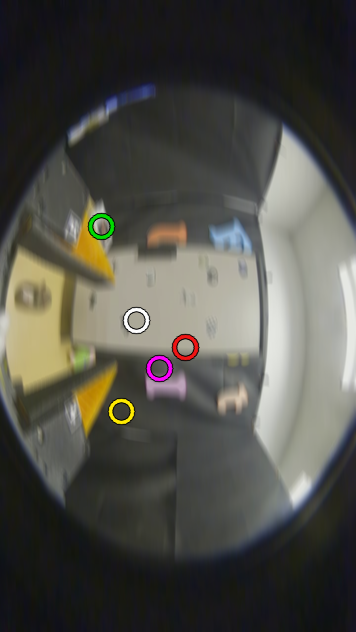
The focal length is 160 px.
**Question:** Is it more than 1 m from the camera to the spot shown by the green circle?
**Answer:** Nope

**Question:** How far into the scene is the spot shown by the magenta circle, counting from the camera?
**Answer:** The spot shown by the magenta circle appears at a camera distance of 1.022 m.

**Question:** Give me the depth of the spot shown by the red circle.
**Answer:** The camera depth at the spot shown by the red circle is 0.474 m.

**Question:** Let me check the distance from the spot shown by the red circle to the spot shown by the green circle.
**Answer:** The real-world distance between the spot shown by the red circle and the spot shown by the green circle is approximately 0.796 m.

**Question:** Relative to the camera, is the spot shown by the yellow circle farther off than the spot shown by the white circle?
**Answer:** Yep

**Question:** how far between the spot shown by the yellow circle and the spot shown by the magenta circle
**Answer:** Between the spot shown by the yellow circle and the spot shown by the magenta circle, the distance is 0.489 m.

